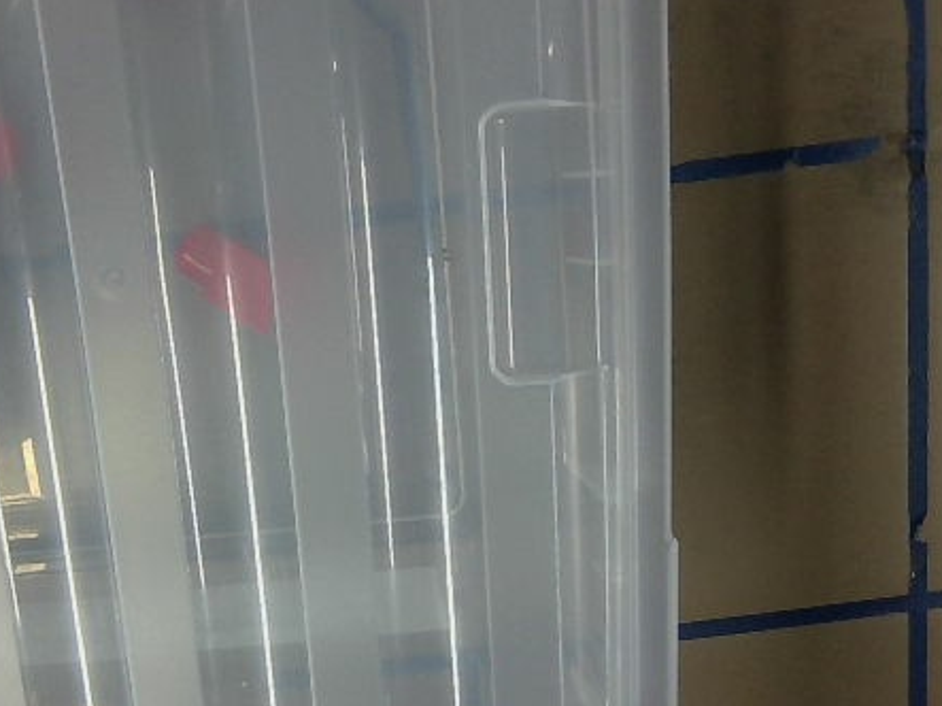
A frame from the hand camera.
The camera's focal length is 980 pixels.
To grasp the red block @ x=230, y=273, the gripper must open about 2.6 centimetres.
